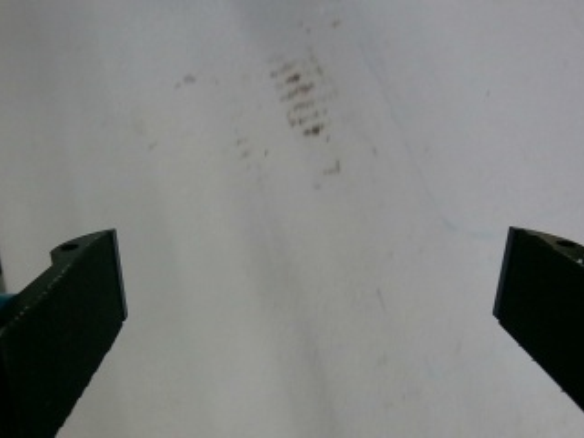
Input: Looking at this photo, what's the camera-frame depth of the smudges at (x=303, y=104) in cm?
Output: ~30.1 cm.
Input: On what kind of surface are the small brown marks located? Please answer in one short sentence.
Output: The brown marks are on a whitish-grey surface.
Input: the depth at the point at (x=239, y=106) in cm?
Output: ~29.7 cm.
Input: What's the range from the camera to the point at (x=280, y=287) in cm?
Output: ~27.1 cm.
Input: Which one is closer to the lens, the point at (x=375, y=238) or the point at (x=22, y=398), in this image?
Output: The point at (x=22, y=398).
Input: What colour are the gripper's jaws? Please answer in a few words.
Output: Black.
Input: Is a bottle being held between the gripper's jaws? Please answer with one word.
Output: No
